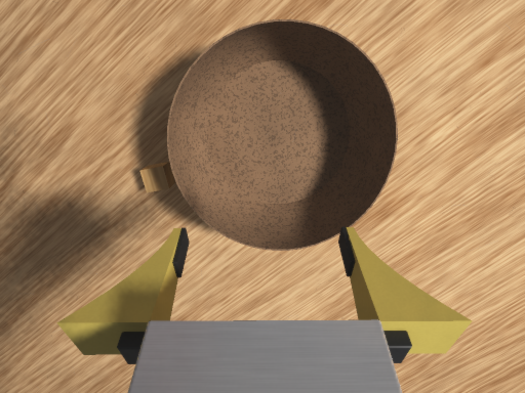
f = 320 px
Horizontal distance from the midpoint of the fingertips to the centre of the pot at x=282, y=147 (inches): 1.0
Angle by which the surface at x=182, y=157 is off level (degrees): 82
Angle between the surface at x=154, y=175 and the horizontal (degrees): 0
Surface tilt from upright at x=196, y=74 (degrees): 5
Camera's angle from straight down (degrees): 18
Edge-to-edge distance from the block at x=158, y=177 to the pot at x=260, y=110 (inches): 1.3
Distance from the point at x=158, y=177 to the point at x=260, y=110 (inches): 5.1
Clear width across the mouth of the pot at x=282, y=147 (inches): 7.6
